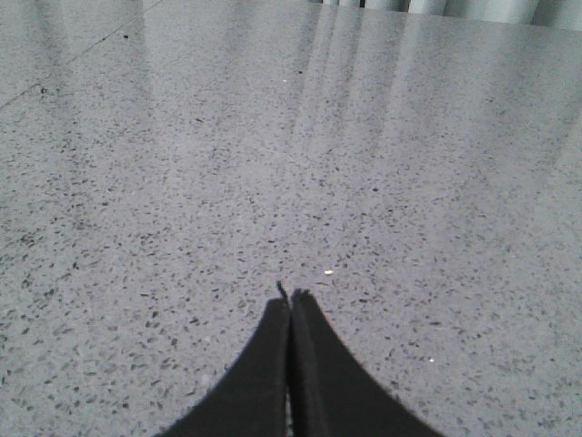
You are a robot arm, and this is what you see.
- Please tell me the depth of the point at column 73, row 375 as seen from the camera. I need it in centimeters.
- 14.6 cm.
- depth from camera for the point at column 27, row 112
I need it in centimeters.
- 28.7 cm.
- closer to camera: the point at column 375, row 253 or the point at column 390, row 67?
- The point at column 375, row 253.
